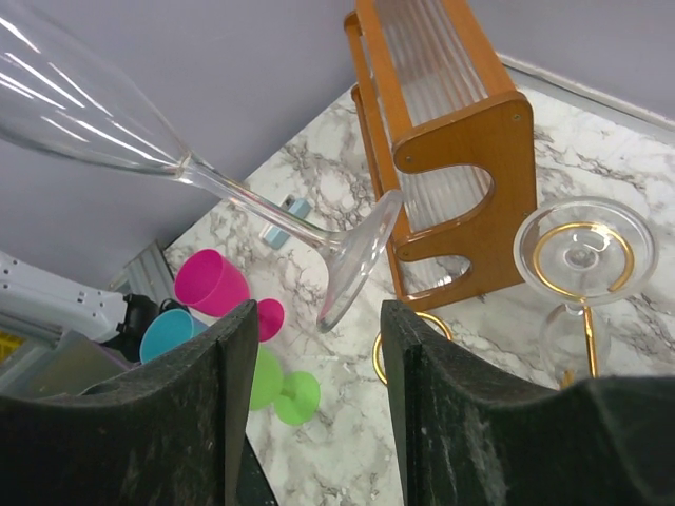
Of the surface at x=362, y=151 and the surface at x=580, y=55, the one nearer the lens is the surface at x=580, y=55.
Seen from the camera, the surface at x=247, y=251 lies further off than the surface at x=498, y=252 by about 31 cm.
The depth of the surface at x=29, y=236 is 76 cm.
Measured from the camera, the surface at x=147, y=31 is 67 cm away.
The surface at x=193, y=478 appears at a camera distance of 8 cm.
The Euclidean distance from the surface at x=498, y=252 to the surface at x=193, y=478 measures 45 cm.
